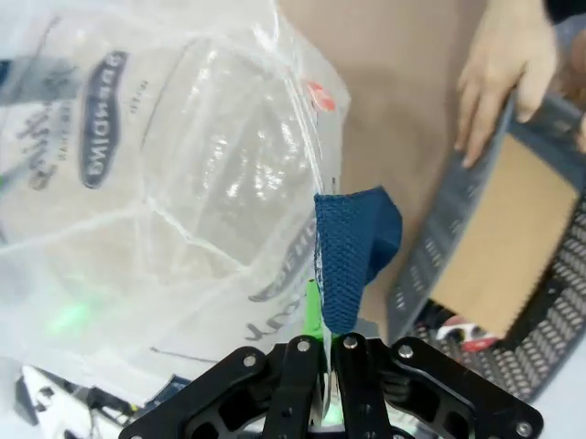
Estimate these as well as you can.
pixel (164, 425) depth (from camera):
70 mm.
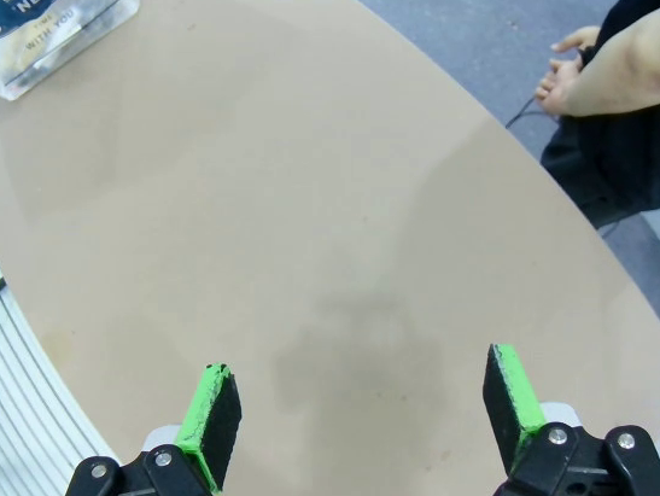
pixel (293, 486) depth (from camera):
407 mm.
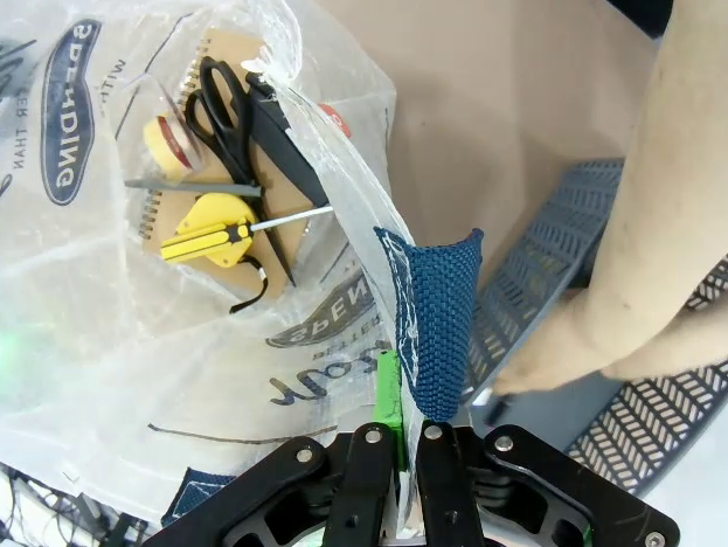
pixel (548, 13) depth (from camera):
307 mm.
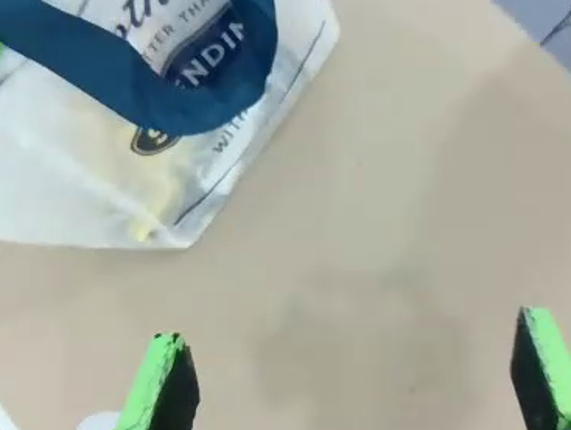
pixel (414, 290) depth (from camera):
456 mm.
